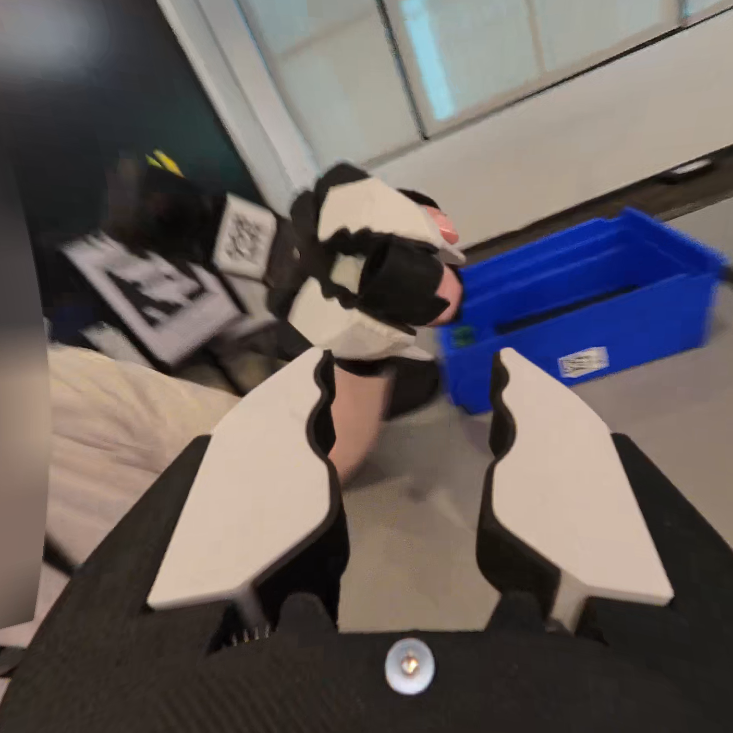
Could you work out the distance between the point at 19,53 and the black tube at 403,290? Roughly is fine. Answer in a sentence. The point at 19,53 and the black tube at 403,290 are 160cm apart.
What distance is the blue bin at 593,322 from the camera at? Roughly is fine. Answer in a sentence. Seen from the camera, the blue bin at 593,322 lies at a depth of 40cm.
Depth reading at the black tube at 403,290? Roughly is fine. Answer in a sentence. Seen from the camera, the black tube at 403,290 lies at a depth of 14cm.
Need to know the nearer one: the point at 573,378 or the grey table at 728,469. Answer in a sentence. The nearer to the camera, of the point at 573,378 and the grey table at 728,469, is the grey table at 728,469.
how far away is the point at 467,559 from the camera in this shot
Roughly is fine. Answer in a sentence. Measured from the camera, the point at 467,559 is 35cm away.
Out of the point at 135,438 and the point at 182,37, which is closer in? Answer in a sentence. Of the point at 135,438 and the point at 182,37, the camera is closer to the point at 135,438.
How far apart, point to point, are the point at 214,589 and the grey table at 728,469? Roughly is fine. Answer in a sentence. The direct distance between the point at 214,589 and the grey table at 728,469 works out to 40cm.
